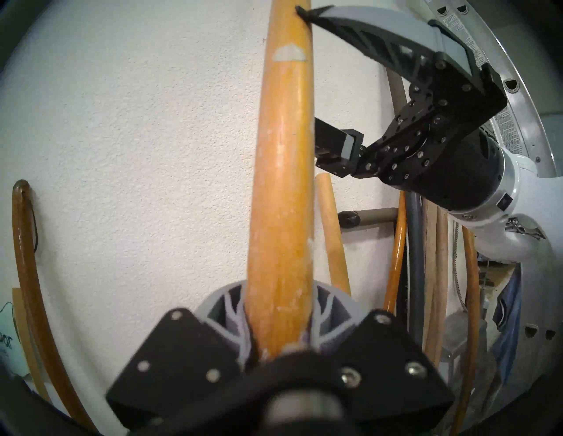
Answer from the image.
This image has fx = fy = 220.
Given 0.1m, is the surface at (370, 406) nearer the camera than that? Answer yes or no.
Yes
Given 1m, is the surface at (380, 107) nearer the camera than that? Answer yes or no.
Yes
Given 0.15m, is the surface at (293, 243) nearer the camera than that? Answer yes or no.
Yes
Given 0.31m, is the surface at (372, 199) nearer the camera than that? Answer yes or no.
No
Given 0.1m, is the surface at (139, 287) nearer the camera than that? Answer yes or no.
No
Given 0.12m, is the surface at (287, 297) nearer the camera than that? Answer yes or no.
Yes
